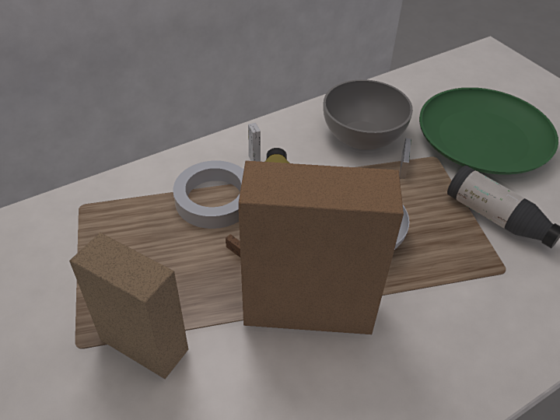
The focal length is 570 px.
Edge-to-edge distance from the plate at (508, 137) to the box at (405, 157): 3.0 centimetres
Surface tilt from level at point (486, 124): 0 deg
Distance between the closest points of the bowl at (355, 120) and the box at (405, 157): 0.8 centimetres
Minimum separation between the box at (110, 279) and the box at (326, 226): 6.7 centimetres
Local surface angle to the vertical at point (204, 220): 0 deg
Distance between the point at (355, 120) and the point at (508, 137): 23.9 centimetres
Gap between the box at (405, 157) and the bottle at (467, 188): 6.4 centimetres
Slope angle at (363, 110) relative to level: 46 deg
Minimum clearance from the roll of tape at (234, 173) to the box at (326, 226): 10.0 centimetres
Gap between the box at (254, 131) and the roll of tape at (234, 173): 3.7 centimetres
